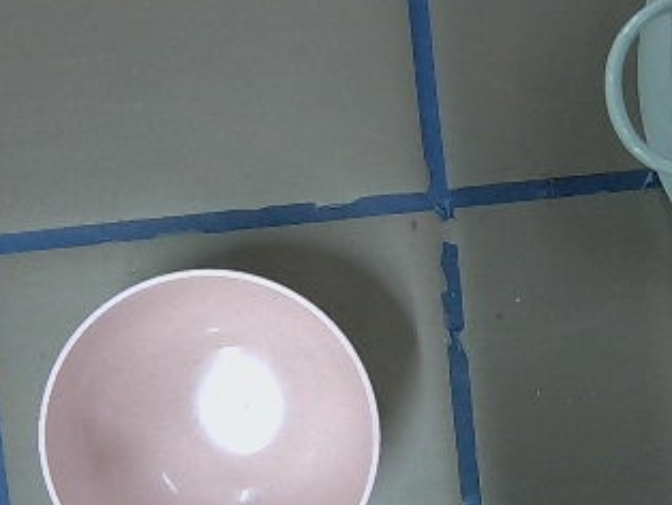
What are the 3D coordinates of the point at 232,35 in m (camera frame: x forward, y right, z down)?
(0.497, -0.050, -0.107)

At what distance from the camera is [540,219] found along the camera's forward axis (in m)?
0.49

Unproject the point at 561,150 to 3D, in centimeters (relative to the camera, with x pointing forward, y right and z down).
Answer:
(48.5, 11.2, -5.1)

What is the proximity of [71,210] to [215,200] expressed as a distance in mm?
72

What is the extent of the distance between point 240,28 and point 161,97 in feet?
0.17

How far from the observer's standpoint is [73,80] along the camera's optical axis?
0.51m

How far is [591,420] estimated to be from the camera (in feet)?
1.61

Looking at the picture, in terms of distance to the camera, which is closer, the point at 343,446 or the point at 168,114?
the point at 343,446

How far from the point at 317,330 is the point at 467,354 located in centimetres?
8.2

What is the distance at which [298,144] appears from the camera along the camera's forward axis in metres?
0.50

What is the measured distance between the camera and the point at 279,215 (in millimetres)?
500

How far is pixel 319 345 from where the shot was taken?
0.47 metres

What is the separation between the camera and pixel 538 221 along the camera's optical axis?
488mm

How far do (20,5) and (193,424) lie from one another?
0.22 meters

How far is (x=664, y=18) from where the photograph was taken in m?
0.37

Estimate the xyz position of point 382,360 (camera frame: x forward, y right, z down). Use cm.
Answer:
(49.9, 2.3, 5.4)

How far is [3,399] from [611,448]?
308 mm

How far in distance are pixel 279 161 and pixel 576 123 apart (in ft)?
0.49

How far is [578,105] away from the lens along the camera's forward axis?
48.3 cm
